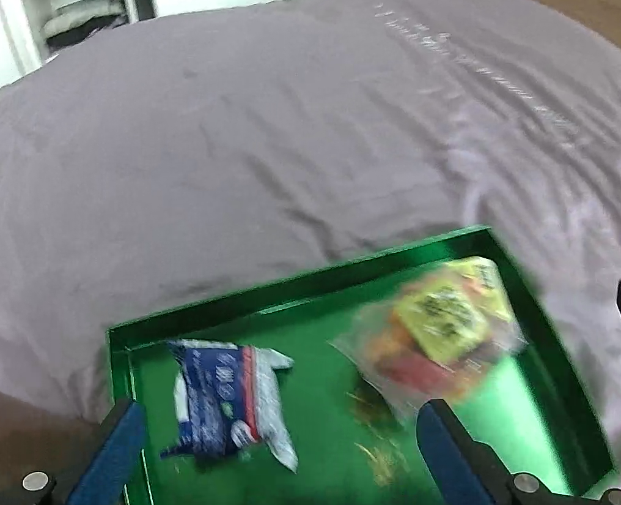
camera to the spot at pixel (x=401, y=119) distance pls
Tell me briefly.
From the lens, the spot at pixel (x=401, y=119) is about 40.7 cm away.
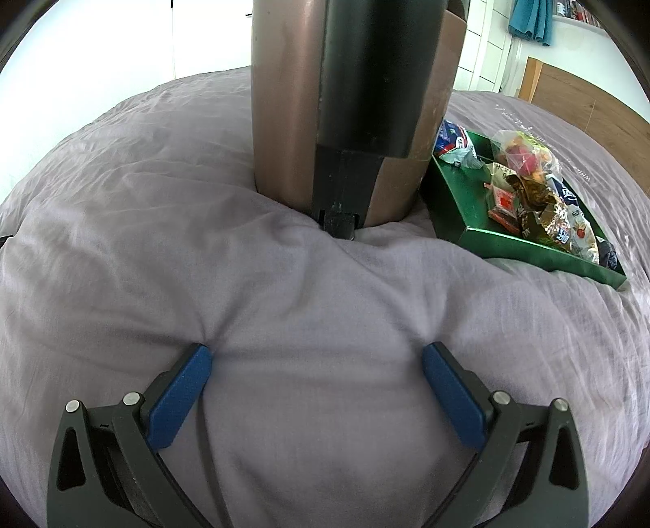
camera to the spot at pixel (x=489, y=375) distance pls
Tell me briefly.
From the lens, the spot at pixel (x=489, y=375) is about 7.9 cm away.
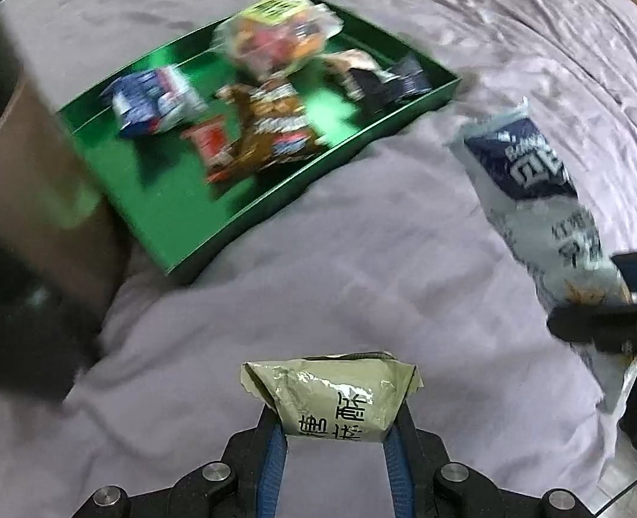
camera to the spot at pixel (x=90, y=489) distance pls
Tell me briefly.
From the lens, the spot at pixel (x=90, y=489) is about 14.3 cm away.
